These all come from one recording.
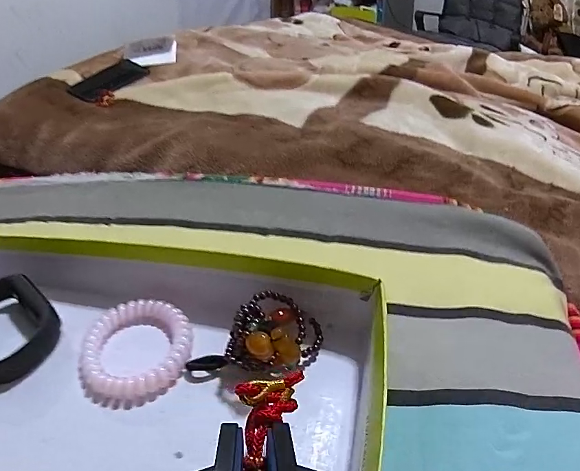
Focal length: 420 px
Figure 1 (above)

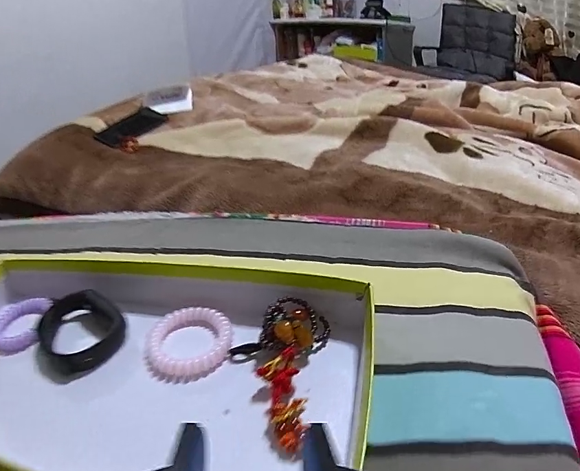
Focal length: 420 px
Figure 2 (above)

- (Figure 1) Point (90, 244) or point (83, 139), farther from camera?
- point (83, 139)
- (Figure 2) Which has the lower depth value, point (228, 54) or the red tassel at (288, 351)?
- the red tassel at (288, 351)
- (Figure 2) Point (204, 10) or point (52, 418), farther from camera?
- point (204, 10)
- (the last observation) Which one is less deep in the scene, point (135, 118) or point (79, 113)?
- point (135, 118)
